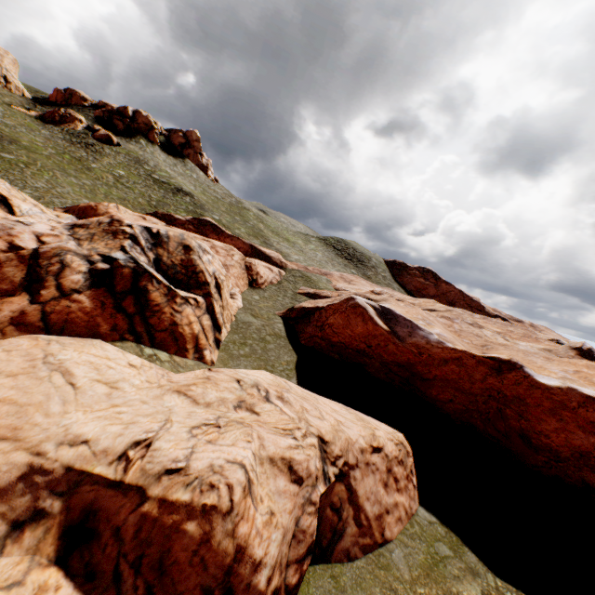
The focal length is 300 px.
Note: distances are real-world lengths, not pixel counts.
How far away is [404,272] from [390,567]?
200 ft

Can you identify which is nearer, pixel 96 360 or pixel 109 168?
pixel 96 360

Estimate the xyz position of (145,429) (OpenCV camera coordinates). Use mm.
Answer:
(-4618, 4025, 9039)

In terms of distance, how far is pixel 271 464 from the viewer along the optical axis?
32.0ft

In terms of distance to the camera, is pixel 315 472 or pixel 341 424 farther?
pixel 341 424

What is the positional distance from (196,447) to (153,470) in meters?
1.23

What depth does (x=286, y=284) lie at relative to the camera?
35156mm

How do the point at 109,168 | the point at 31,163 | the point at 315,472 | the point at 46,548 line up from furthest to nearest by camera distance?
the point at 109,168, the point at 31,163, the point at 315,472, the point at 46,548

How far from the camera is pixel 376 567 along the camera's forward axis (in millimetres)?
11406

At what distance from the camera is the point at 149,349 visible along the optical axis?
15.0 m

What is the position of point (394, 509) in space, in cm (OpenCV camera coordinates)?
(439, 956, 1345)

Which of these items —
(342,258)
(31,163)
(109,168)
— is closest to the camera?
(31,163)

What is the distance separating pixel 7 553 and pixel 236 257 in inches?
1027

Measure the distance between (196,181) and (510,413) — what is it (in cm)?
6164

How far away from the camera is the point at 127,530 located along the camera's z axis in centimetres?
710

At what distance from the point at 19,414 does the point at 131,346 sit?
5803 mm

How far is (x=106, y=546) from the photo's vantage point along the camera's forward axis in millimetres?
6957

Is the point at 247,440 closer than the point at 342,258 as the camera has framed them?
Yes

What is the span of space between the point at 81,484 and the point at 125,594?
262 centimetres

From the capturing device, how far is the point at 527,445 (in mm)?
20188

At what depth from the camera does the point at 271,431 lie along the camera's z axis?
10914 millimetres

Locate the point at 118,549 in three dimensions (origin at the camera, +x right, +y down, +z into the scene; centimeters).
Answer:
(-420, 592, 698)

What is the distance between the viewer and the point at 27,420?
8.56 meters
